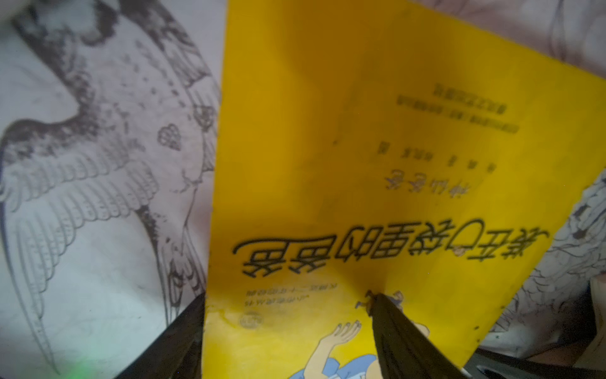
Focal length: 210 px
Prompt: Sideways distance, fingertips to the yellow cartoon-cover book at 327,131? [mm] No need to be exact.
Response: Right: 10 mm.

